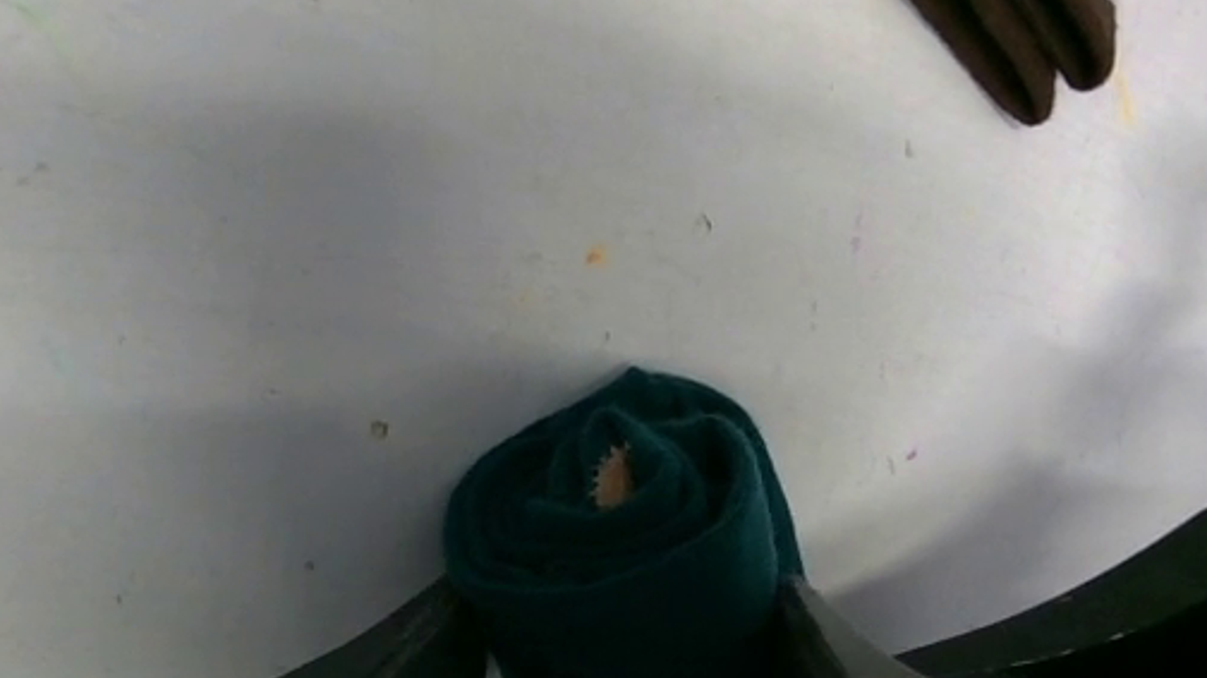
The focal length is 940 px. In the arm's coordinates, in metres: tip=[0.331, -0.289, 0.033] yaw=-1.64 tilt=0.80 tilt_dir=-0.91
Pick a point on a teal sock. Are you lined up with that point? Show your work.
Teal sock: at (621, 547)
Where the gripper would land if it went straight down: (627, 591)
Gap right in the image ≈ -0.007 m
Gap up in the image ≈ 0.014 m
Image right, in the arm's axes = (cos(yaw), sin(yaw)) = (cos(-1.64), sin(-1.64)) = (-0.069, -0.998)
Image up, in the arm's axes = (-sin(yaw), cos(yaw)) = (0.998, -0.069)
Move = gap right * image right + gap up * image up = -0.007 * (-0.069, -0.998) + 0.014 * (0.998, -0.069) = (0.014, 0.006) m
New position = tip + move = (0.331, -0.289) + (0.014, 0.006) = (0.345, -0.283) m
Distance to move = sqrt(0.014^2 + 0.006^2) = 0.015 m
Lined up (within 0.02 m)? 0.015 < 0.02, so yes
